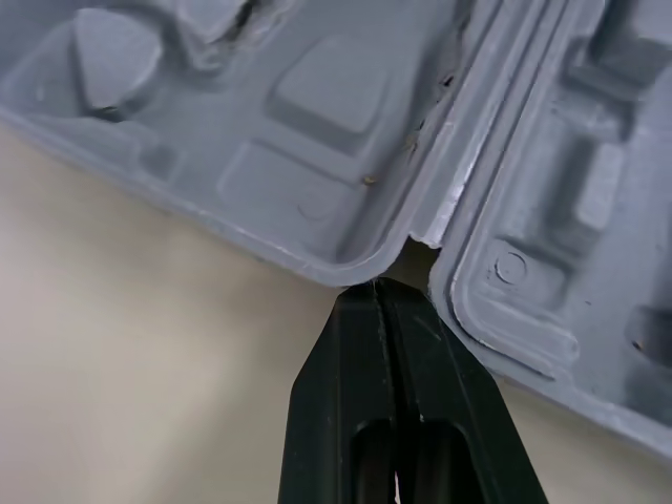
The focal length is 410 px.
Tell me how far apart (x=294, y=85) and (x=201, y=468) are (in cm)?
10.3

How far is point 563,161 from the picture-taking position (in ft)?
0.367

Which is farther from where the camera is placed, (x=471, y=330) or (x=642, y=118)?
(x=642, y=118)

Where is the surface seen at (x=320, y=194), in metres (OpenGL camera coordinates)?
(-0.005, 0.015, -0.106)

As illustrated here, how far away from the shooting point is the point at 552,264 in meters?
0.103

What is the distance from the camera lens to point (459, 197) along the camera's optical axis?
0.295 feet

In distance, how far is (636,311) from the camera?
0.106 metres

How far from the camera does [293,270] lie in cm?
8.2

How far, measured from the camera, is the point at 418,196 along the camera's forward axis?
8.8cm

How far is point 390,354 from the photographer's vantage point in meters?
0.067

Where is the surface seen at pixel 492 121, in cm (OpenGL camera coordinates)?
(3.7, 3.2, -9.9)

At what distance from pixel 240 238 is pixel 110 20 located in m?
0.075

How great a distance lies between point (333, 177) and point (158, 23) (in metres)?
0.064

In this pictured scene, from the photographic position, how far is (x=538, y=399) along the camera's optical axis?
0.094 metres

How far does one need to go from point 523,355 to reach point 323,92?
3.27 inches

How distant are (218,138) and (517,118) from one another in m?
0.077

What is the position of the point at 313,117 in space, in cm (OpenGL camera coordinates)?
(-0.7, 3.7, -11.0)

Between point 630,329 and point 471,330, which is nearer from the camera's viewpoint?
point 471,330

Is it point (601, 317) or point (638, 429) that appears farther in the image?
point (601, 317)

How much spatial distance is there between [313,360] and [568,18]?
0.112 meters

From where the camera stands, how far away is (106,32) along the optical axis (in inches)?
4.16
